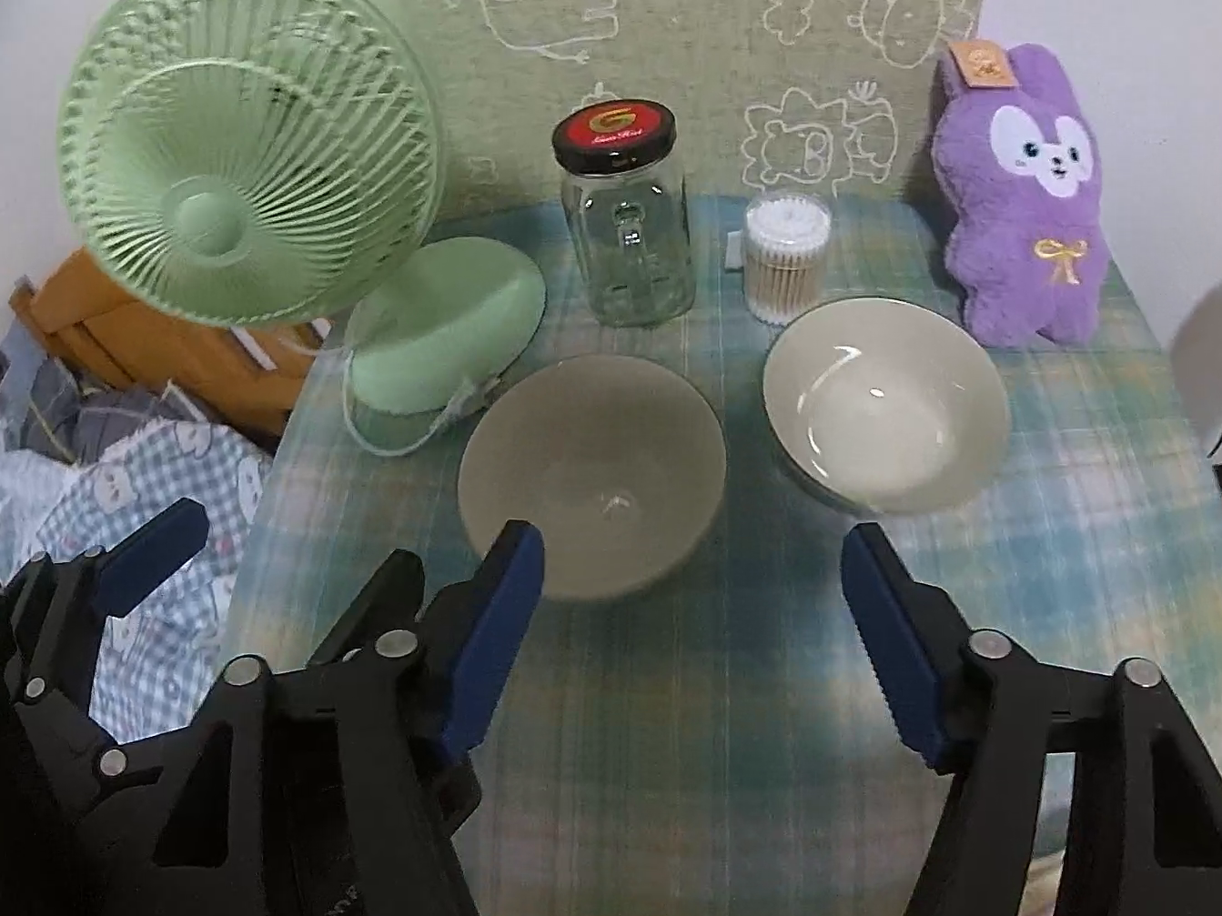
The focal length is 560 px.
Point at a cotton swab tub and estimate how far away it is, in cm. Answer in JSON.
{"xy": [784, 257], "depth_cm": 33.2}
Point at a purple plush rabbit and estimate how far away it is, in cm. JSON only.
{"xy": [1028, 194], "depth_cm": 30.3}
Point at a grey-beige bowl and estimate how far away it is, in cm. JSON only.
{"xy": [593, 476], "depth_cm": 29.4}
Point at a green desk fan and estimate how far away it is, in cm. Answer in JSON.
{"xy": [259, 176], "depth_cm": 16.3}
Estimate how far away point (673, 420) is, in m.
0.276
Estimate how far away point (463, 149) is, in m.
0.413
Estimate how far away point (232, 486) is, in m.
0.599
